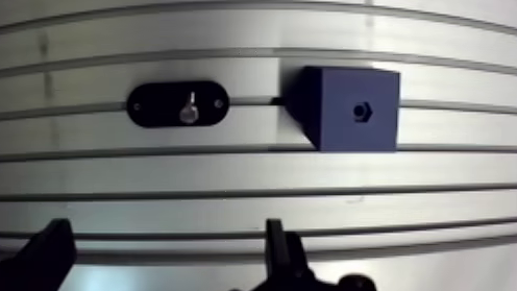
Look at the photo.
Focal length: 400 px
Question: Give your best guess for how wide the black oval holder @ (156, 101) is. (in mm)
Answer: roughly 44 mm

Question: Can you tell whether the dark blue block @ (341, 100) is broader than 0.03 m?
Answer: Yes

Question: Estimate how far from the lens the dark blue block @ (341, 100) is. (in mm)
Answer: Around 335 mm.

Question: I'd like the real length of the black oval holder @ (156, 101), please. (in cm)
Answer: 10.5 cm.

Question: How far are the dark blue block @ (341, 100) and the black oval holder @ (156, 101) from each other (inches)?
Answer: The distance is about 7.1 in.

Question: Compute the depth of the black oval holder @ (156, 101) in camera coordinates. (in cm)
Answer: It's 38.9 cm away.

